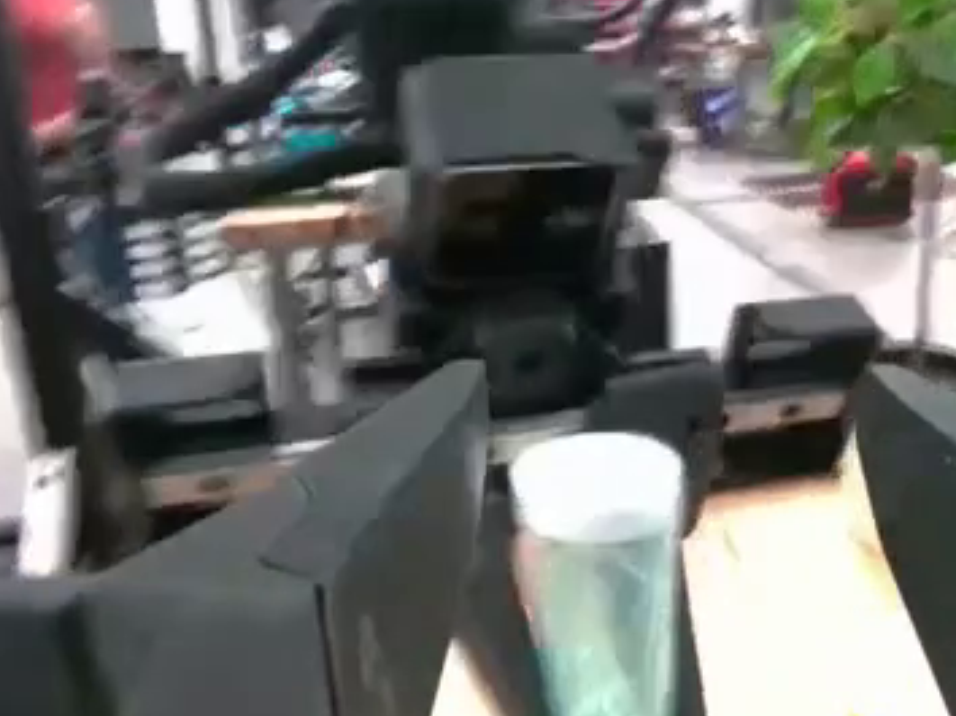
How wide is the white cap, so I know how far to open the claw (mm)? Answer: The white cap measures 27 mm across.
So how far away from us is the white cap in this picture (mm)? Answer: The scene depth at the white cap is 141 mm.
